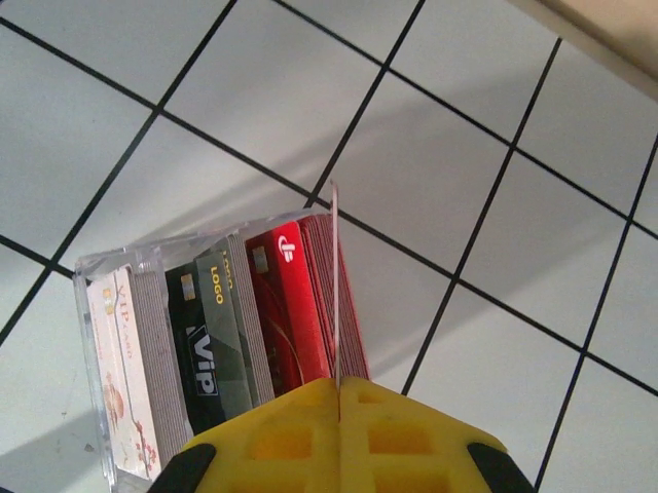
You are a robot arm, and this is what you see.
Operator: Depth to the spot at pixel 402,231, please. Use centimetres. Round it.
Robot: 25 centimetres
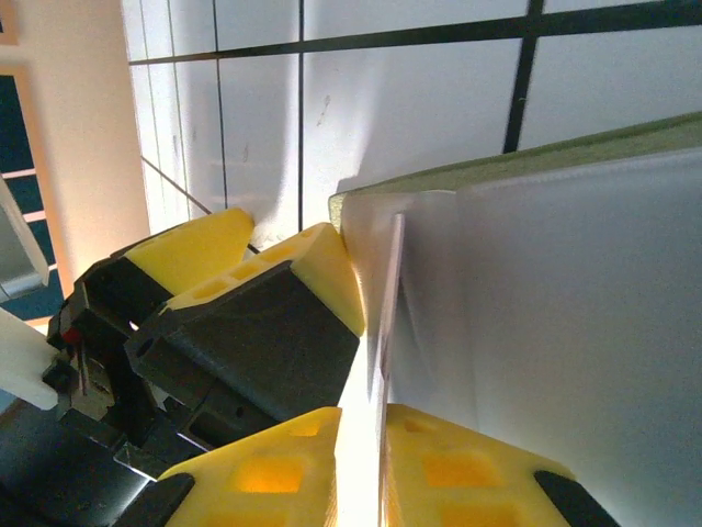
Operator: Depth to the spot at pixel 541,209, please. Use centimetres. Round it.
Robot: 9 centimetres
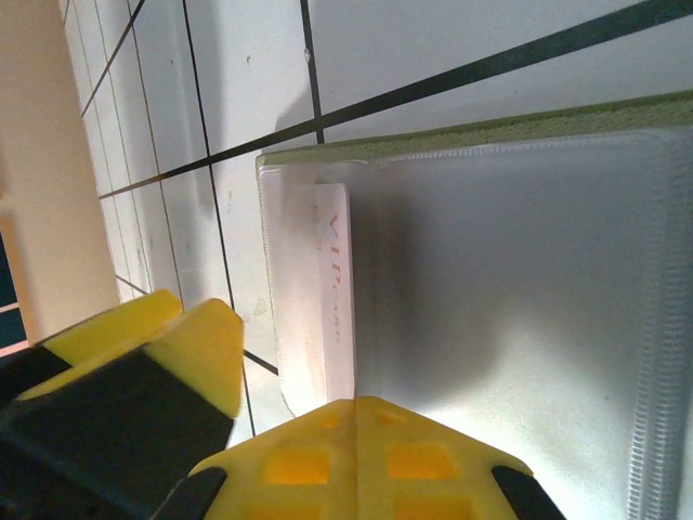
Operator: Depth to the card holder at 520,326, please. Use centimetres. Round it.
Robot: 9 centimetres
